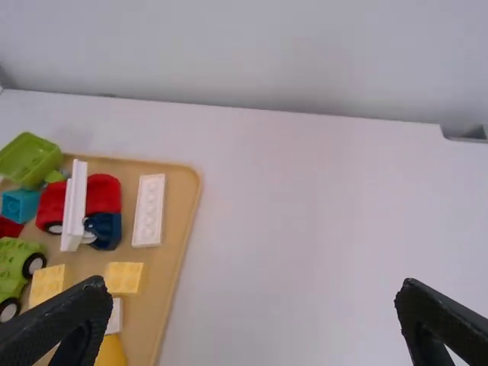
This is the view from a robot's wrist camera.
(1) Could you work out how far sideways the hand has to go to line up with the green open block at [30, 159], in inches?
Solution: Left by 11.4 in.
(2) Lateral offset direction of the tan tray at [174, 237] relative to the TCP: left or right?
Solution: Left.
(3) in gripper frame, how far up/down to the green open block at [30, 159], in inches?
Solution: Down by 2.6 in.
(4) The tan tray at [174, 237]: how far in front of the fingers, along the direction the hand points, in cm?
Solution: 21.8 cm.
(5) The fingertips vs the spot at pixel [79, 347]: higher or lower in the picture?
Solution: Higher.
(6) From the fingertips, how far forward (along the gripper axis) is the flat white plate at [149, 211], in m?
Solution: 0.239 m.
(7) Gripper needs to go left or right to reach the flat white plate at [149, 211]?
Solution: Left.
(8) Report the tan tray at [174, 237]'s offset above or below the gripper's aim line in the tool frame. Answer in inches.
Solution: Down by 5.4 in.
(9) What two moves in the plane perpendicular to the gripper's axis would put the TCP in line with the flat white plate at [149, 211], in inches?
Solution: Left by 4.9 in; down by 4.5 in.
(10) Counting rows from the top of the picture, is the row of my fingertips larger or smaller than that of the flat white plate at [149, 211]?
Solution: Larger.
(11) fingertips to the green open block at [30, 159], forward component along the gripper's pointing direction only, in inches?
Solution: 11.4 in.
